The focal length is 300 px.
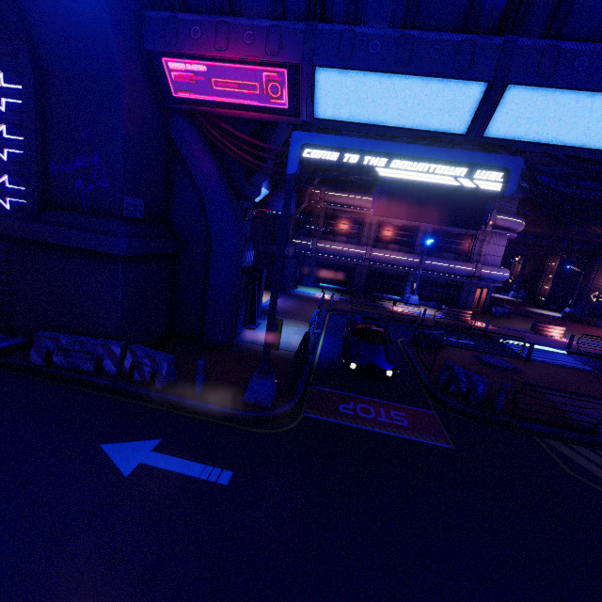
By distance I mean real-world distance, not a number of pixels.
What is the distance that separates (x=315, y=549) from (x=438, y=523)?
8.54 ft

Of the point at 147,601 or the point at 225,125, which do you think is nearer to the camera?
the point at 147,601

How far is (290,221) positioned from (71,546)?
23554 millimetres

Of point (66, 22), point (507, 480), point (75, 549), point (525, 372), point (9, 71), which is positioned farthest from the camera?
point (525, 372)

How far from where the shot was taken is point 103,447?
645cm

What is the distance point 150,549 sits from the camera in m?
4.64

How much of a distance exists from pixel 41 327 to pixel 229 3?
11.3 m

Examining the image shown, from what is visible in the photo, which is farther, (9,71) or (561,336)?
(561,336)

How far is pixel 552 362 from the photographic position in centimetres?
1780

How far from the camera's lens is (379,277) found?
29469mm

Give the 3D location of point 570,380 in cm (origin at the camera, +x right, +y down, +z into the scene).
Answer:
(1309, 386, 1462)

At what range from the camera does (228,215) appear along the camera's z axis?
11.1 meters

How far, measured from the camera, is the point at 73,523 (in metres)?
4.84

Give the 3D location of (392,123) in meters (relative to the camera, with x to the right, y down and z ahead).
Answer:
(2.76, -5.33, 9.05)

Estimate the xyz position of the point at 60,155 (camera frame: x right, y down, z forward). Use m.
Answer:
(-7.28, -4.40, 9.12)

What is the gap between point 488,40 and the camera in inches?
296

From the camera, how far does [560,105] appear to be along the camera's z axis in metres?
7.85

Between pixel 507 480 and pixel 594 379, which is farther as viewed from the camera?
pixel 594 379

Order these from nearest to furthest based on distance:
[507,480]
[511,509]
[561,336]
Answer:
1. [511,509]
2. [507,480]
3. [561,336]

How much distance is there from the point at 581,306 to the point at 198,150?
1807 inches

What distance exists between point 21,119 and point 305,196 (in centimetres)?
1866

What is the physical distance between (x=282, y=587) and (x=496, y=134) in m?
11.6

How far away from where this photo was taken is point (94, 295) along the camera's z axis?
9.37 m
